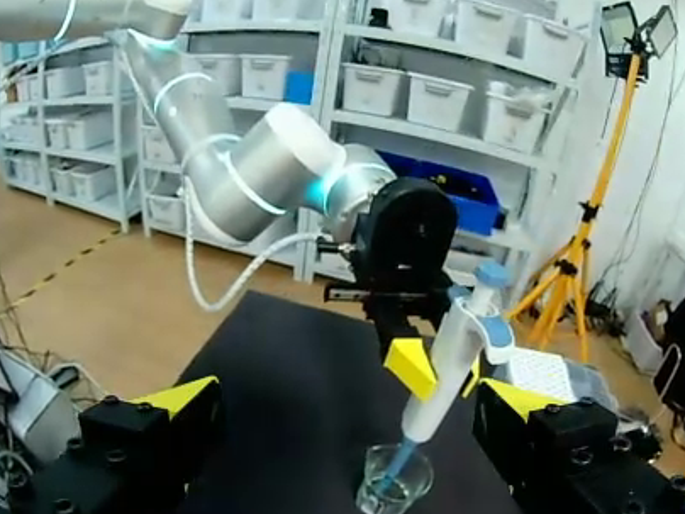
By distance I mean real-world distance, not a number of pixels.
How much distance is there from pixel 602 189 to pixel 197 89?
5.429 ft

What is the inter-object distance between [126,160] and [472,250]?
7.977 ft

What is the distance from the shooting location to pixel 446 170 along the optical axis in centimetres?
200.2

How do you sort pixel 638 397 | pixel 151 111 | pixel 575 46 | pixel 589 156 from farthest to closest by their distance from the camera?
pixel 589 156 > pixel 638 397 > pixel 575 46 > pixel 151 111

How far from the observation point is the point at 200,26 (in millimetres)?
1524

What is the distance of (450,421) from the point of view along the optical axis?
17.19 inches

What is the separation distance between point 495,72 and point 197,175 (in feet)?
5.96

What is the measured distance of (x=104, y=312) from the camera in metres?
1.52

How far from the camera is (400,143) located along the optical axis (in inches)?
81.95

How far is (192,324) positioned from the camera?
5.221ft

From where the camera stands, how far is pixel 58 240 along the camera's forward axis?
6.590 ft

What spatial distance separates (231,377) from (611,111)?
2.31 m

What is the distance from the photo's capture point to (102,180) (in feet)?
7.70

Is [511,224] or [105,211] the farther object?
[105,211]

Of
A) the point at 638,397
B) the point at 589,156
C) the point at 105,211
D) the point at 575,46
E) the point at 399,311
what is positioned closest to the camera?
the point at 399,311

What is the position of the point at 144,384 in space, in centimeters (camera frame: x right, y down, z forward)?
(-80.9, 51.6, 123.7)

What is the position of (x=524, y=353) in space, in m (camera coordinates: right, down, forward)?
(0.272, 0.145, 0.473)

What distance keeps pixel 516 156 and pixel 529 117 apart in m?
0.20

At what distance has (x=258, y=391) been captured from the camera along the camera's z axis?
451mm

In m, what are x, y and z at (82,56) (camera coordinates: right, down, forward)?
(-2.324, -1.769, 2.171)

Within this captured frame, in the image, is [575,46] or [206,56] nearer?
[575,46]

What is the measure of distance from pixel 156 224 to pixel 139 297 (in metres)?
0.65
